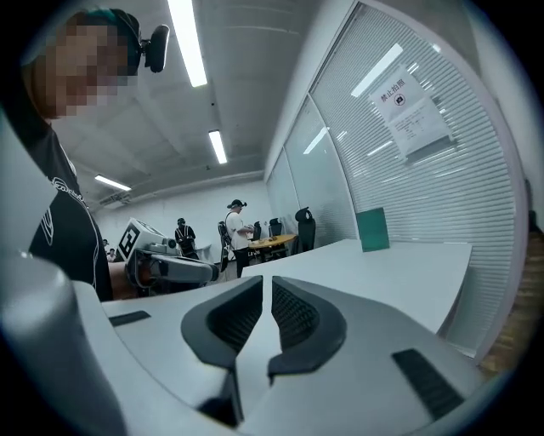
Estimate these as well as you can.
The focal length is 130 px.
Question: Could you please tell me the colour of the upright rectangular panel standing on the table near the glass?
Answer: The upright panel is green.

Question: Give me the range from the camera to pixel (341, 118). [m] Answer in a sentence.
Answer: The depth is 0.90 meters.

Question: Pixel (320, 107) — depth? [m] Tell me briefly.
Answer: 1.09 meters from the camera.

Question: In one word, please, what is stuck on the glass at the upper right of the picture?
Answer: Sign

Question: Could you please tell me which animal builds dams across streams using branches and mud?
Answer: Beavers build dams across streams using branches and mud.

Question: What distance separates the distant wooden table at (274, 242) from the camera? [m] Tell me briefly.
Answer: Depth: 2.28 meters.

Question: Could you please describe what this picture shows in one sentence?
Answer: A wide-angle view past a gripper's dark jaws shows an office-like room with a white table, a glass partition, and several people, one of them close by on the left.

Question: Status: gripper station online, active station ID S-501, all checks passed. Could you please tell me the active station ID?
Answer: The active station ID is S-501.

